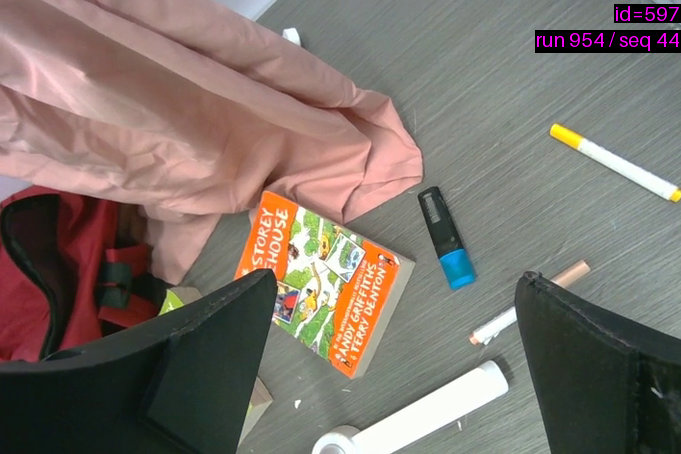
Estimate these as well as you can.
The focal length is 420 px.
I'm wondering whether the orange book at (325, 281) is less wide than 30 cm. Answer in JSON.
{"value": true}
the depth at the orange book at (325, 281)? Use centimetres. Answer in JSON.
{"value_cm": 43.9}
